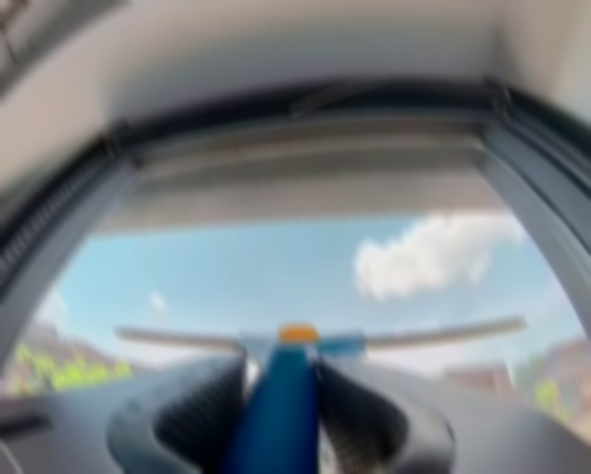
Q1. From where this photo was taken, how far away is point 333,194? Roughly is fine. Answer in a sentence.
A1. The depth of point 333,194 is 44 centimetres.

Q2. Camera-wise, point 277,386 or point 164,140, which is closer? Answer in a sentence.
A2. Of point 277,386 and point 164,140, nearest the camera position is point 277,386.

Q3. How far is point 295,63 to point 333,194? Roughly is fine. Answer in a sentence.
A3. In the real scene, point 295,63 and point 333,194 are separated by 27 centimetres, point to point.

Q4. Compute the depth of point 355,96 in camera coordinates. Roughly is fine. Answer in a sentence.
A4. The camera's distance to point 355,96 comes out to 34 centimetres.

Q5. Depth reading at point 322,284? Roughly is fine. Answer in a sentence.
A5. Point 322,284 lies at roughly 35 centimetres from the camera.

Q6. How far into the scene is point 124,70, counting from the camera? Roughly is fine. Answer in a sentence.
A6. The z-distance from the camera to point 124,70 is 37 centimetres.

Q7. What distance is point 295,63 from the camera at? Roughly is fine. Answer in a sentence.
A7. Point 295,63 sits 40 centimetres from the camera.

